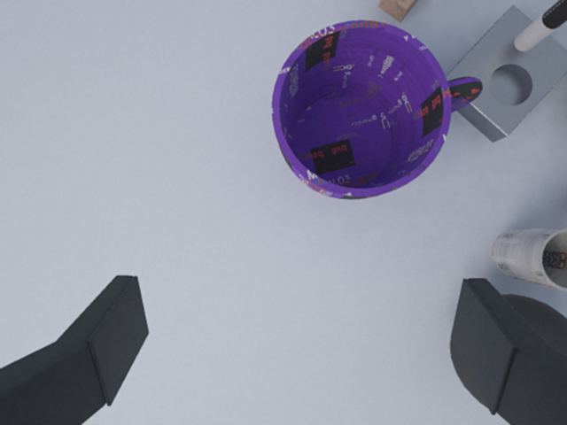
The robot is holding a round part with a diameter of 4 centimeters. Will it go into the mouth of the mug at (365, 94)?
yes

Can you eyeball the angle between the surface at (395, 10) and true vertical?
approx. 0°

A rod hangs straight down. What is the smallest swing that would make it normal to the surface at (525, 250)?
approx. 90°

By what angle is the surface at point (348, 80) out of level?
approx. 79°

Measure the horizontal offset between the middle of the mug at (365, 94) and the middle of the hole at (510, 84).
approx. 11 centimeters

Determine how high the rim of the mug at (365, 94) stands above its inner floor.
approx. 7 centimeters

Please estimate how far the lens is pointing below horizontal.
approx. 87°

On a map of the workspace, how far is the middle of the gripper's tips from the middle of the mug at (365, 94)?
approx. 9 centimeters

